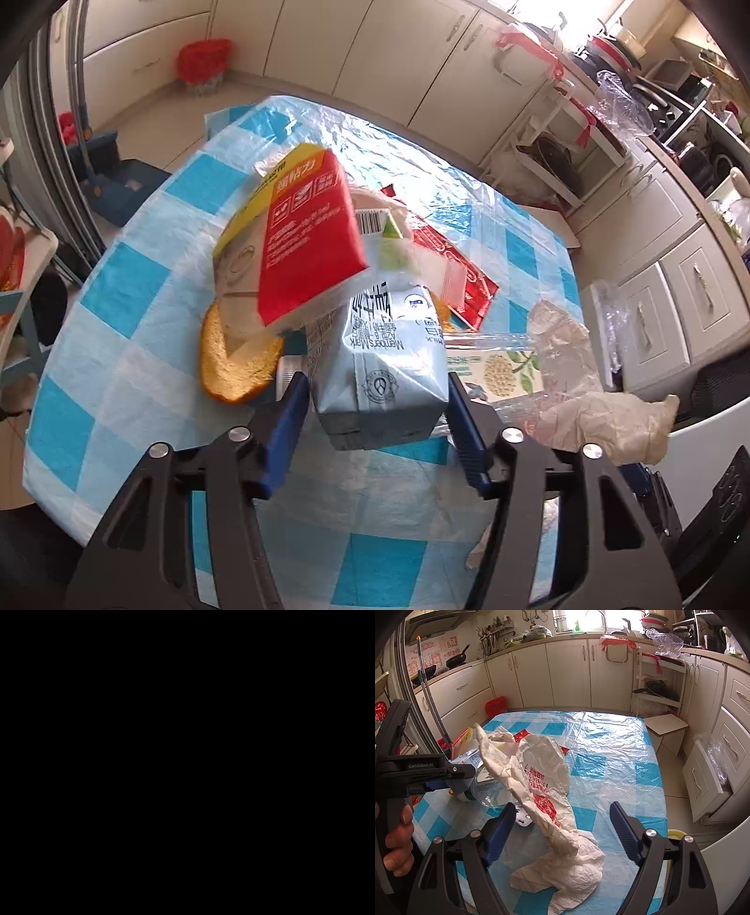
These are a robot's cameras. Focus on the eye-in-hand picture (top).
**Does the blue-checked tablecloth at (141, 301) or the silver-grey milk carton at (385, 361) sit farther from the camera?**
The blue-checked tablecloth lies farther out.

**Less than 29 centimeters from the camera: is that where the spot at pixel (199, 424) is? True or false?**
true

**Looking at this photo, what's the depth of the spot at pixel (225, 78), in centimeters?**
About 95.7 centimeters.

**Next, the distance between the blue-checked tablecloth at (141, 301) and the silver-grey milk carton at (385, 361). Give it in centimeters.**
Around 16.5 centimeters, point to point.

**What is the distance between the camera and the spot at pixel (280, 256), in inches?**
4.8 inches, roughly.

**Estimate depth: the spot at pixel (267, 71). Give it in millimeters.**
Roughly 944 millimeters.

